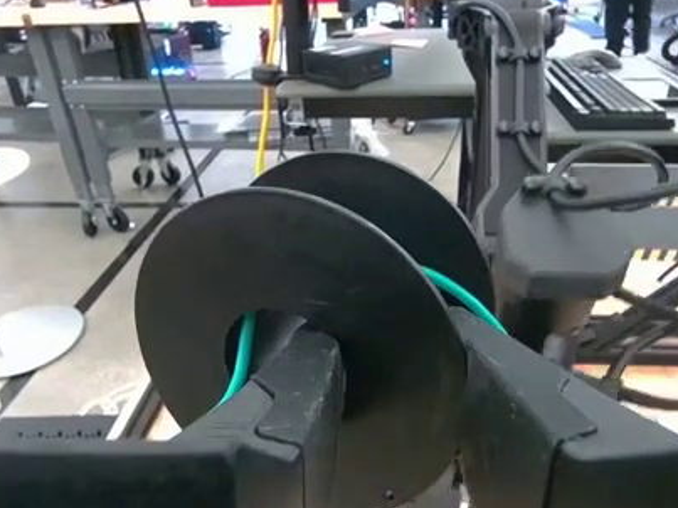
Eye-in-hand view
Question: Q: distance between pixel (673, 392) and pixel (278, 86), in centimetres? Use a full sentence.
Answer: Taking depth into account, pixel (673, 392) and pixel (278, 86) are 74.1 centimetres apart.

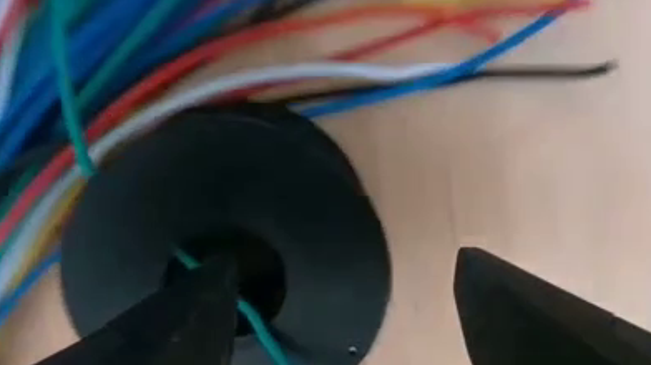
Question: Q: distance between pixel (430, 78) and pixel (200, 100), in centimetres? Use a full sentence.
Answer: Taking depth into account, pixel (430, 78) and pixel (200, 100) are 5.6 centimetres apart.

